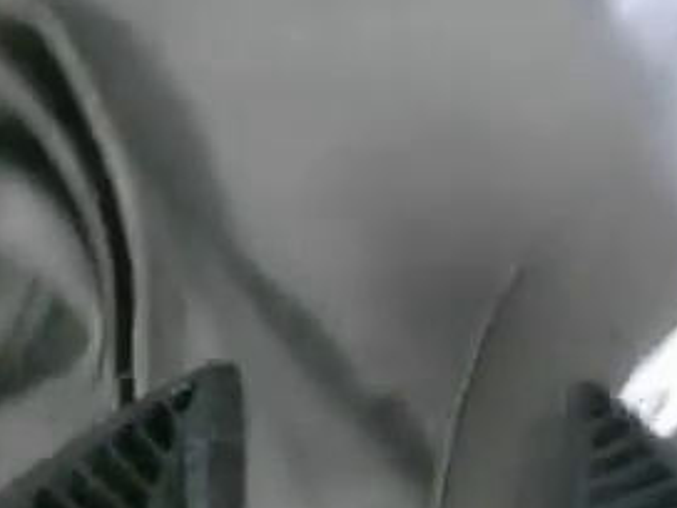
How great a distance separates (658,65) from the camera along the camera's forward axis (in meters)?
0.169

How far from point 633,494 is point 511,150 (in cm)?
7.2

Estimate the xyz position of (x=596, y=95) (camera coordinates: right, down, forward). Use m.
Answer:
(0.039, -0.024, 0.169)

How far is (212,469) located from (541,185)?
0.073m

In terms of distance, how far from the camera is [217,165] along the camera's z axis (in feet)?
0.508

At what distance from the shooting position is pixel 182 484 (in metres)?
0.118

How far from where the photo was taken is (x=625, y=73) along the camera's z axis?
0.169m

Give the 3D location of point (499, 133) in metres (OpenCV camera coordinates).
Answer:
(0.024, -0.018, 0.167)

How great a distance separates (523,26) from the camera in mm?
164

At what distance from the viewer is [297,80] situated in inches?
6.29

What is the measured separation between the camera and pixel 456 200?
165mm

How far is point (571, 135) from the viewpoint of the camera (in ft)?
0.557

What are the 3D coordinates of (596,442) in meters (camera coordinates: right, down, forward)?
(0.027, 0.019, 0.117)

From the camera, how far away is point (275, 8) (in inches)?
6.21
